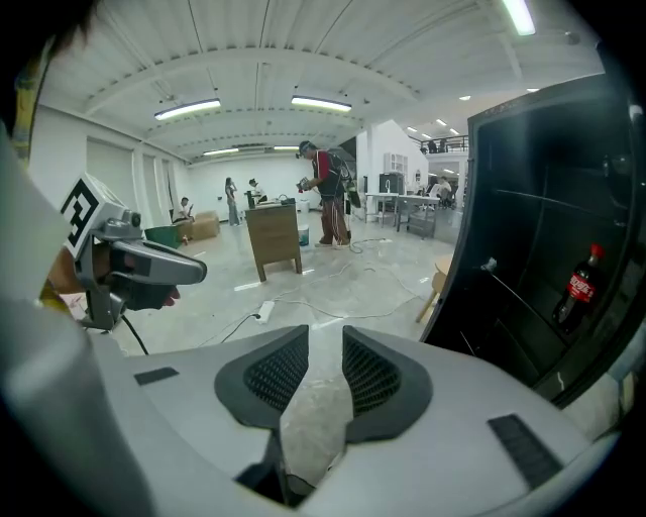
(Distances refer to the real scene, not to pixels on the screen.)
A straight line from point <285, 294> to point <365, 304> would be 0.70 m long.
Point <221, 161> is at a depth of 4.42 m.
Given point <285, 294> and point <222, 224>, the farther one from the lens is point <222, 224>.
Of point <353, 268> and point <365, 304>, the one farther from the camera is point <353, 268>.
